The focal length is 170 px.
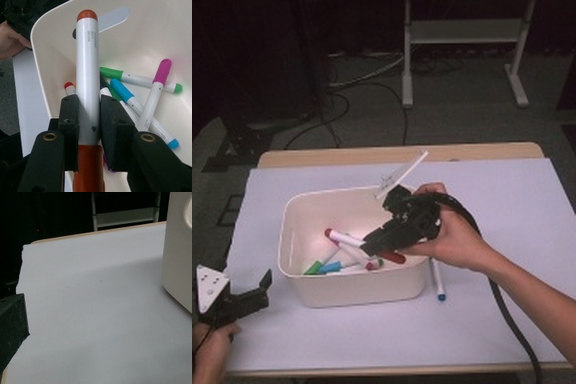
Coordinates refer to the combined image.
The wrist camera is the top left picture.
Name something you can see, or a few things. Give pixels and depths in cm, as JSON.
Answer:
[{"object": "red cap", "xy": [69, 85], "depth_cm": 27.4}]

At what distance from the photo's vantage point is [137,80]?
0.289 m

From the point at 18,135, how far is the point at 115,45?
1.201ft

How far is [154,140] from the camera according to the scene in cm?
6.9

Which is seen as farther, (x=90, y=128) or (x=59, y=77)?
(x=59, y=77)

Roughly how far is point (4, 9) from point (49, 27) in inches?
5.13

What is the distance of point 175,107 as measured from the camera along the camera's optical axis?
0.275 meters

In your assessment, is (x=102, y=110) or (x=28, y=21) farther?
(x=28, y=21)

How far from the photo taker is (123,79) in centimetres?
29.4

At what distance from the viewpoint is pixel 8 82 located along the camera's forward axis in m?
1.206

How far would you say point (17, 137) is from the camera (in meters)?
0.458

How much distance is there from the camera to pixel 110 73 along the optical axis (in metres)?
0.297

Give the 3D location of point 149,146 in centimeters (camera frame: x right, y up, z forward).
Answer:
(1.9, -1.8, 6.6)

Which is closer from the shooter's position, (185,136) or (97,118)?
(97,118)

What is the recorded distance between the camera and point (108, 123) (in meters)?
0.082

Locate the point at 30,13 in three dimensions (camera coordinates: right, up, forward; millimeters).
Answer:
(-108, 137, 274)

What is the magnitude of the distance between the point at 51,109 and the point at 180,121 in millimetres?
198
